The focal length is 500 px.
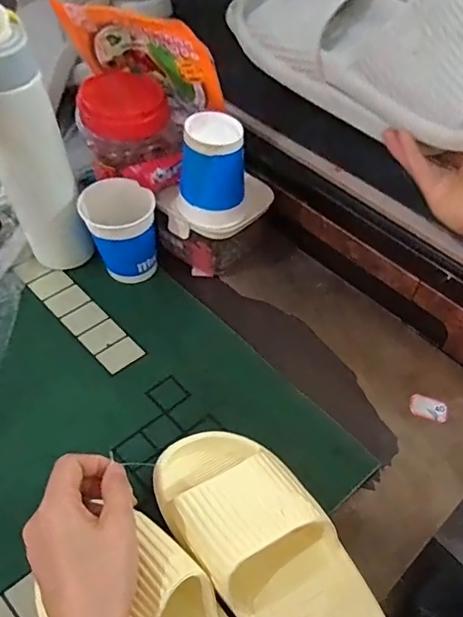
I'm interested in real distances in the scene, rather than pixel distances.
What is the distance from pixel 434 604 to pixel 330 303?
0.316m

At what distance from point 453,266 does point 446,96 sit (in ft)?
0.456

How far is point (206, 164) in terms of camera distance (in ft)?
1.610

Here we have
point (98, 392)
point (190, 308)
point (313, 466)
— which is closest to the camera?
point (313, 466)

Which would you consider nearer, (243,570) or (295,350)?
(243,570)

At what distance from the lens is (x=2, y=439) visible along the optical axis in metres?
0.437

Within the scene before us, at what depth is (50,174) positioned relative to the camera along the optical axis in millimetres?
509

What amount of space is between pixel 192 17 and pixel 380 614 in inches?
33.27

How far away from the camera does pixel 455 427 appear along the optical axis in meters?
0.449

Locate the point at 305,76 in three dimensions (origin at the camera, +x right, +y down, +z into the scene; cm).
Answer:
(7.3, -21.1, 51.7)

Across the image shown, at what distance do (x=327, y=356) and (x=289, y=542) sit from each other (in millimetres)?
208

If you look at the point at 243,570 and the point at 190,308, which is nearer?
the point at 243,570

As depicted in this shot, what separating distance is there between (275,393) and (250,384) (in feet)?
0.086

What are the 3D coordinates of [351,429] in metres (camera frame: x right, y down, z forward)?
(0.113, 0.114, 0.449)

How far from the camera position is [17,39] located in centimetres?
45.0

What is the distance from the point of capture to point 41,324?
1.733 feet

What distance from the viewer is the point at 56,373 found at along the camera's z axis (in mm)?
488

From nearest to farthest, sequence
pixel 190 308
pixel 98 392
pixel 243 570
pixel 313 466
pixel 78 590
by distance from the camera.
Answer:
pixel 78 590
pixel 243 570
pixel 313 466
pixel 98 392
pixel 190 308

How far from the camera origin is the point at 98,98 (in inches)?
21.85

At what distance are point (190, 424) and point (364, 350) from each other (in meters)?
0.194

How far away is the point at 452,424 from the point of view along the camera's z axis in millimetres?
452

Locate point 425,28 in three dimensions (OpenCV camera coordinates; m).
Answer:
(0.158, -0.218, 0.437)
